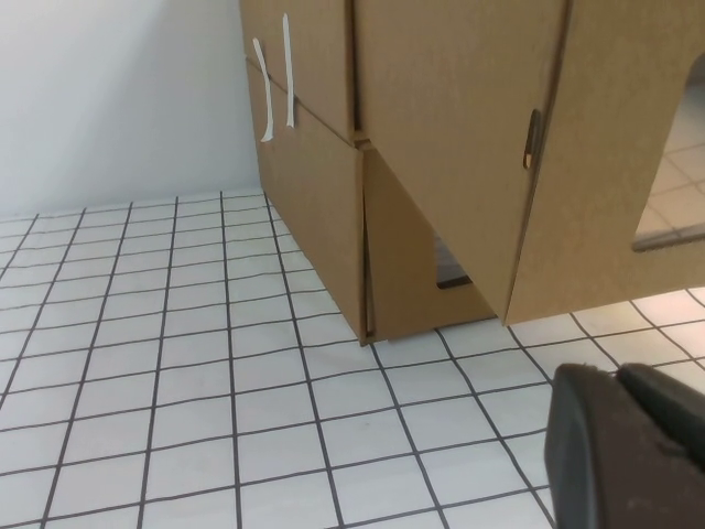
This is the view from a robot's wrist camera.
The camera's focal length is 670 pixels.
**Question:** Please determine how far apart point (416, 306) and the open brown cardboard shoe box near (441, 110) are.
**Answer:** Straight line: 7.6 inches.

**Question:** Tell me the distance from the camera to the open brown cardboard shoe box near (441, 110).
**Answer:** Estimated at 10.1 inches.

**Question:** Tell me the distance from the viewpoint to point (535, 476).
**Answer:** Looks like 13.2 inches.

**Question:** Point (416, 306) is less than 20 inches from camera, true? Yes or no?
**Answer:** Yes.

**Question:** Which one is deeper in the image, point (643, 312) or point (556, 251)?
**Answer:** Point (643, 312) is more distant.

